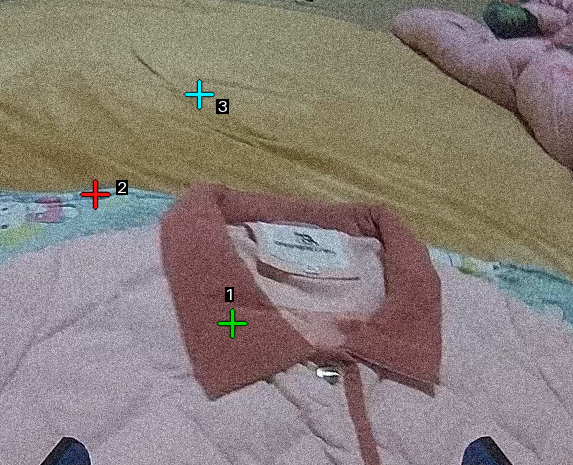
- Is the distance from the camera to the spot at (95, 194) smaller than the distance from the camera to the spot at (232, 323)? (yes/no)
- No
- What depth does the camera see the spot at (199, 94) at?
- The scene depth at the spot at (199, 94) is 66.1 centimetres.
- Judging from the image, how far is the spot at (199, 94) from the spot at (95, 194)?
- The 3D distance between the spot at (199, 94) and the spot at (95, 194) comes to 31.0 centimetres.
